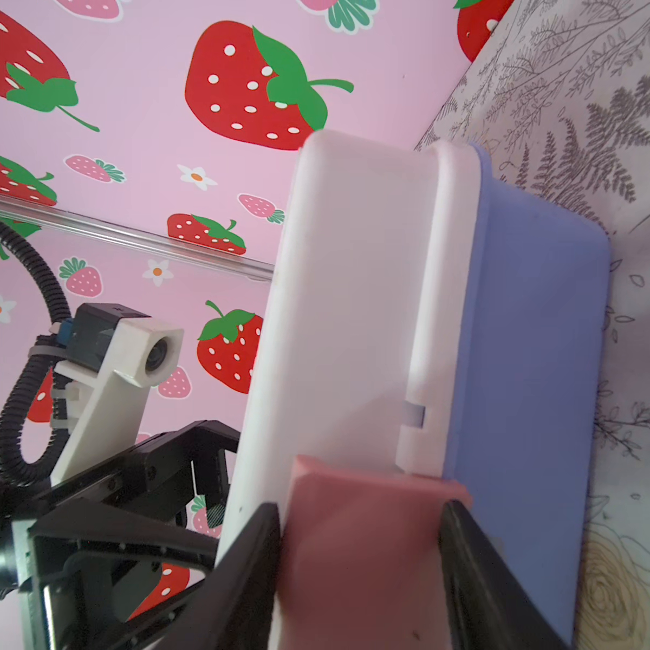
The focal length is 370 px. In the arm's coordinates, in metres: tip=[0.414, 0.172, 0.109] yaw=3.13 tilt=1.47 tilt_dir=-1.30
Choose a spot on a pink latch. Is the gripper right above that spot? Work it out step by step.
Pink latch: at (354, 557)
Where the gripper would land: (358, 524)
Offset right in the image ≈ -0.003 m
Offset up in the image ≈ -0.006 m
Image right, in the arm's axes = (cos(yaw), sin(yaw)) = (cos(3.13), sin(3.13)) = (-1.000, 0.012)
Image up, in the arm's axes = (-sin(yaw), cos(yaw)) = (-0.012, -1.000)
Move = offset right × image right + offset up × image up = -0.003 × (-1.000, 0.012) + (-0.006) × (-0.012, -1.000) = (0.003, 0.006) m
Goal = tip + move = (0.414, 0.172) + (0.003, 0.006) = (0.417, 0.178) m
Length of the move = √(0.003² + 0.006²) = 0.007 m
Lined up (within 0.02 m)? 0.007 < 0.02, so yes
